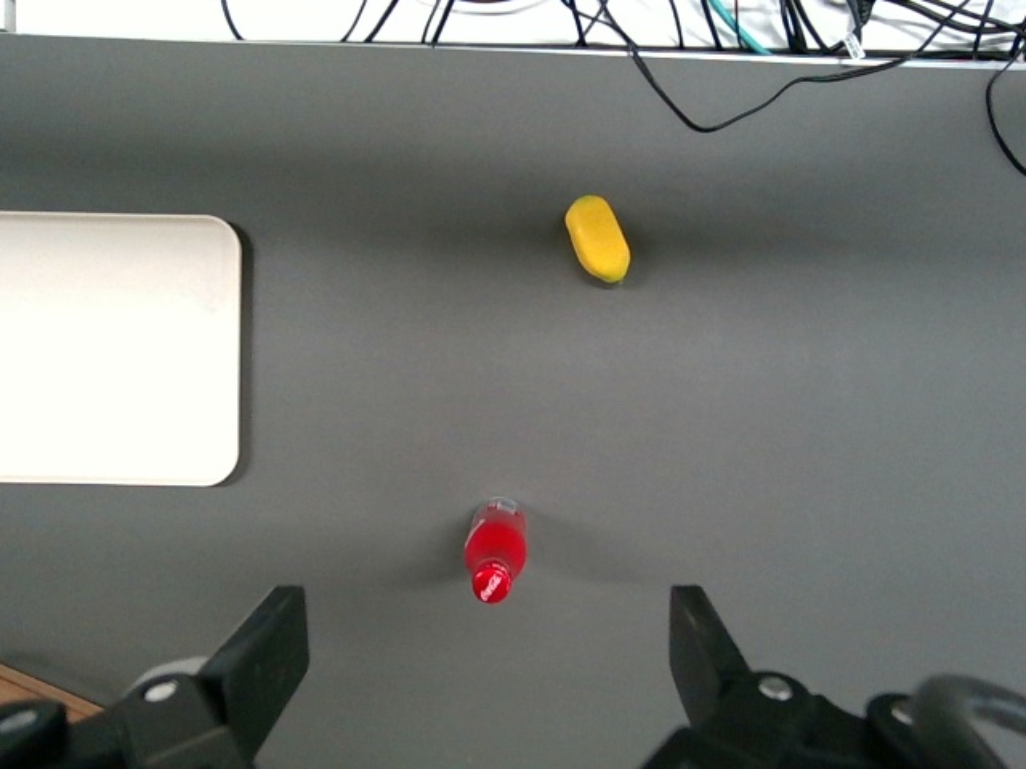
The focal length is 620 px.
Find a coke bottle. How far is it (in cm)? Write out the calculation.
Position in the image: (494, 553)
Edges: (464, 551), (526, 551)
Span in pixels = 526 − 464 = 62 px
Actual span ≈ 5.1 cm
Distance = focal length × actual span / span in pixels = 620 × 5.1 / 62 = 51.0 cm
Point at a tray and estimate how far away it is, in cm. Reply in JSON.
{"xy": [113, 345], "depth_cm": 60.7}
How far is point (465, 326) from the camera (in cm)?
61.6
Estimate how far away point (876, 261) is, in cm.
62.3
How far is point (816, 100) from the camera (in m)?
0.620
